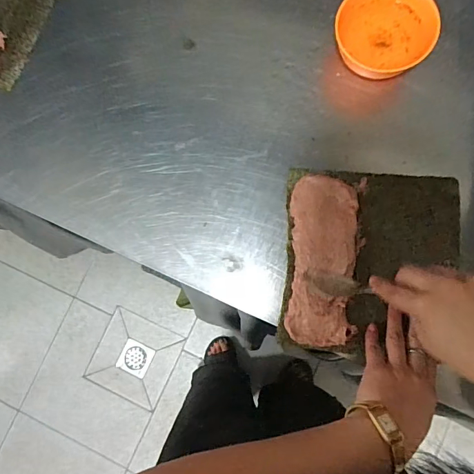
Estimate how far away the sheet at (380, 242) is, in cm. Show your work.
Opposite edges: (349, 173), (349, 358)
Physical size ≈ 20.0 cm
Size in pixels = 358 - 173 = 185 px
Focal length ≈ 400 px
Distance from the camera = focal length * physical size / size in pixels = 400 * 20.0 / 185 = 43.2 cm
